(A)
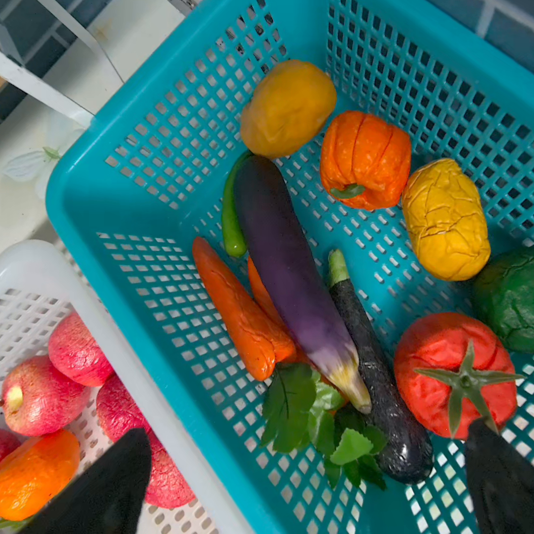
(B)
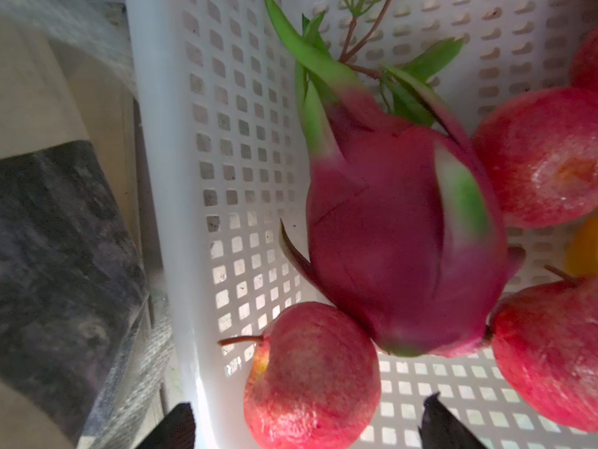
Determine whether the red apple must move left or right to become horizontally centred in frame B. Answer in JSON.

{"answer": "left"}

